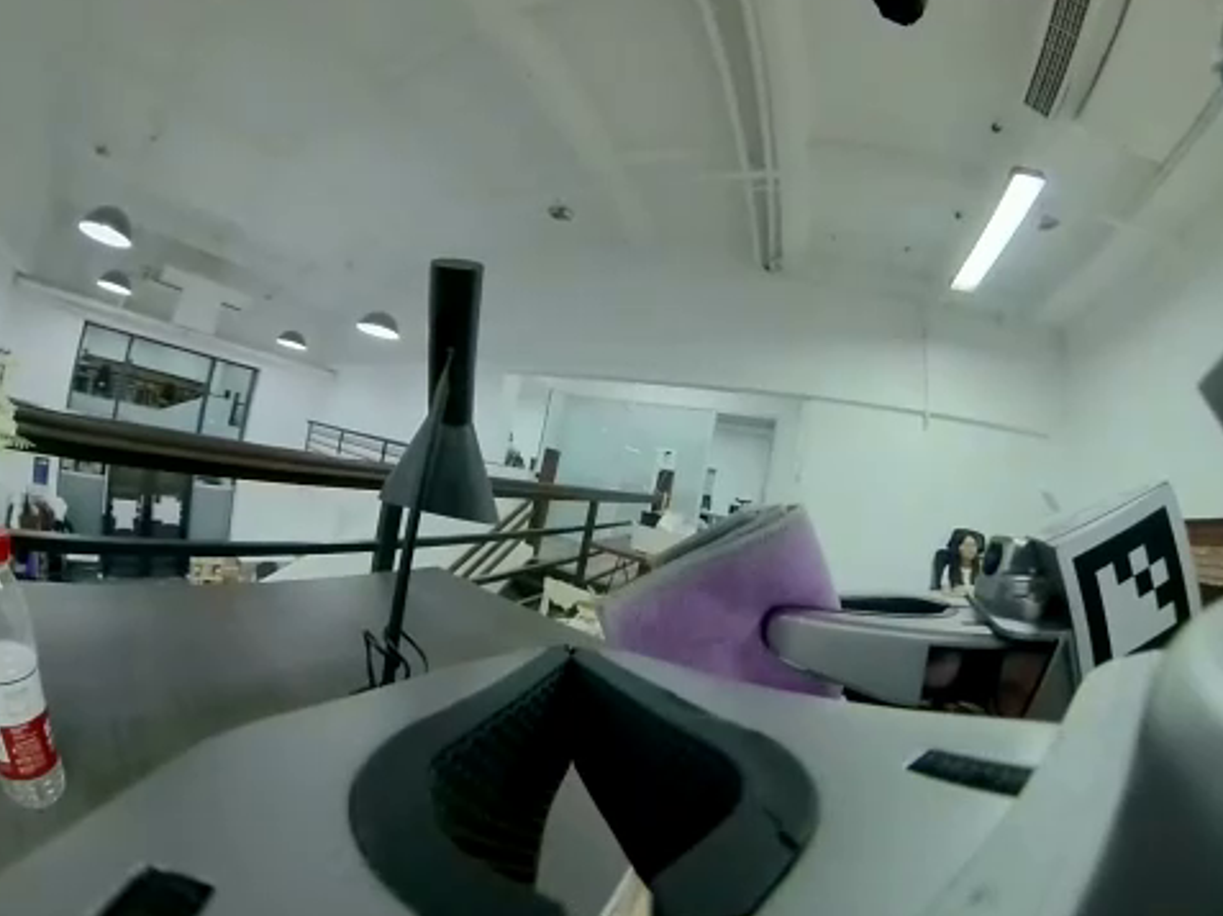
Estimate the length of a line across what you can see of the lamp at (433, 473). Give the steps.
Physical span ≈ 10.0 cm
Opposite edges: (395, 469), (487, 480)
Apparent span = sqrt((487 - 395)^2 + (480 - 469)^2) = 93 px
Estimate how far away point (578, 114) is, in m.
2.19
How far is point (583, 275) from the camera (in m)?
4.04
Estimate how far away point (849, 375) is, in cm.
286.7
